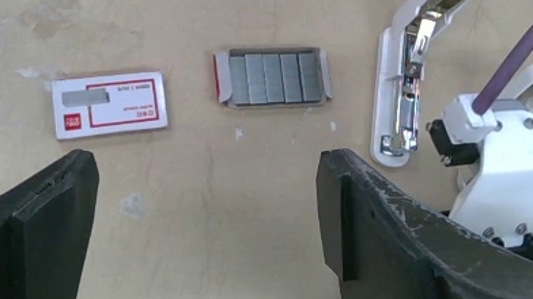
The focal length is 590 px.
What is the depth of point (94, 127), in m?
0.358
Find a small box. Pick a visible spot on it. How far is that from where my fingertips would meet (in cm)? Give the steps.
Where the fingertips would meet: pixel (214, 163), depth ≈ 14.8 cm
Small box: pixel (106, 105), depth ≈ 36.3 cm
Forward = object depth − fingertip depth = 36.3 − 14.8 = 21.5 cm
Right of the fingertips ≈ -7.8 cm
Down from the fingertips ≈ 0.1 cm
Straight-line distance = √(forward² + right² + down²) = √(21.5² + (-7.8)² + 0.1²) = 22.9 cm
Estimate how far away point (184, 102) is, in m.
0.394
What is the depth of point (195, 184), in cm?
38.4
